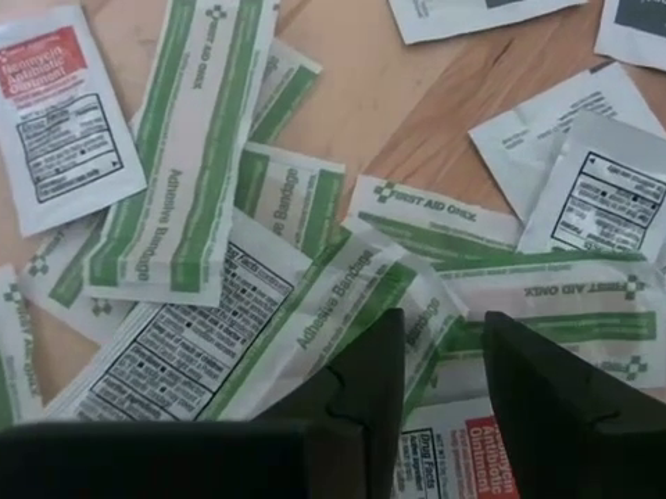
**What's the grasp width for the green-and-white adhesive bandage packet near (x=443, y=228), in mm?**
17 millimeters.

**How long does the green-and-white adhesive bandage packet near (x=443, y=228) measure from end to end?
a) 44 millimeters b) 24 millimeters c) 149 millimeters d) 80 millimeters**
a

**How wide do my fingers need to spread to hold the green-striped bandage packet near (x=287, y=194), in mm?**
26 millimeters.

